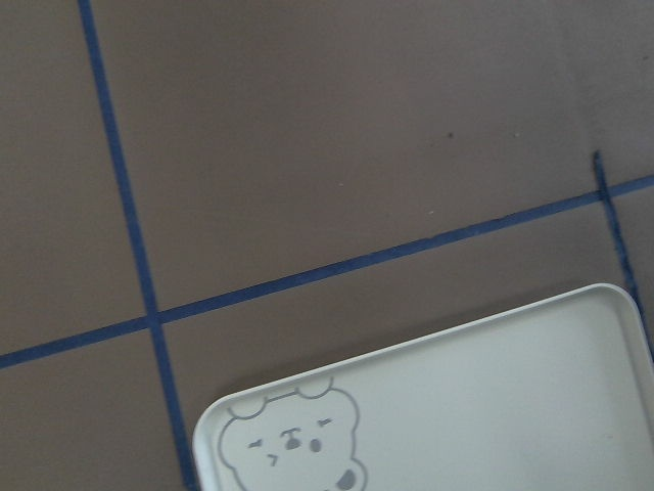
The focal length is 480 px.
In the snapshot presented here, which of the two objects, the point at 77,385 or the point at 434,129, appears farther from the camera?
the point at 434,129

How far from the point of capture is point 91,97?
0.394 metres

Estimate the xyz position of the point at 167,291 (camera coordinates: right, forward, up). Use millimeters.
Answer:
(-130, 385, -35)

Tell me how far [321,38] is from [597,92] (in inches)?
10.13

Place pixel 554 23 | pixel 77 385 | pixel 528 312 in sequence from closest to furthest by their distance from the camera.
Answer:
1. pixel 77 385
2. pixel 528 312
3. pixel 554 23

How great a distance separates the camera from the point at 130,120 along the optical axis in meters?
0.395

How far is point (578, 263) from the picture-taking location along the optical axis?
419 mm

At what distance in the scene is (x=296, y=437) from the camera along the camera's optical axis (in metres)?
0.380

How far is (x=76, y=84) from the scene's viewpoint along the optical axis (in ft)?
1.293

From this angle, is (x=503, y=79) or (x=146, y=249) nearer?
(x=146, y=249)

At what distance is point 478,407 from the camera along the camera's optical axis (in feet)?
1.303

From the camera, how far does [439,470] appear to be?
0.389 m

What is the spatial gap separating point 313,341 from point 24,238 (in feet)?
0.806

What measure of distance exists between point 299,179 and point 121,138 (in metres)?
0.151

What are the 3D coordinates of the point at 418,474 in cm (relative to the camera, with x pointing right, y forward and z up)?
(7.4, 38.7, -18.4)

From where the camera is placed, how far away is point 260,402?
380 millimetres

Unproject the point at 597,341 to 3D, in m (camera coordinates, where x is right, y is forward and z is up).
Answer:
(0.234, 0.411, -0.081)

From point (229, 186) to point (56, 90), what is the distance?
0.163m

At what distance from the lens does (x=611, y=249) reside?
0.423m

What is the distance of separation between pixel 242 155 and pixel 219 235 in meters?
0.070

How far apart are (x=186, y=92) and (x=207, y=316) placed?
18.9 centimetres

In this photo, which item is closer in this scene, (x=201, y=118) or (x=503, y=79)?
(x=201, y=118)

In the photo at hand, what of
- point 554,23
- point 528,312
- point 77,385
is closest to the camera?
point 77,385
